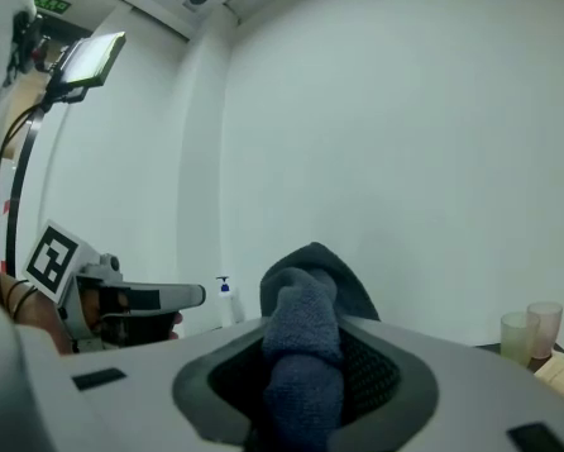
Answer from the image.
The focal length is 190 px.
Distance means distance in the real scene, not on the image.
[request] Pixel (202, 223) is how far from pixel (307, 232)?
[reply] 45.9 centimetres
[request] Can you tell how far pixel (232, 246) is from the camera?
[reply] 80.4 centimetres
[request] Any idea how far pixel (416, 101) is from pixel (324, 74)?
[reply] 37.1 centimetres
[request] depth from camera for pixel (324, 74)
[reply] 60.2 centimetres
[request] Order pixel (416, 101) and pixel (301, 131) by distance to the camera: which is closest?
[reply] pixel (416, 101)
[request] If I'm looking through this camera, how far away is pixel (307, 232)?
[reply] 59.8 centimetres
[request] How far does the camera sit from pixel (202, 223)?
[reply] 78.9 centimetres
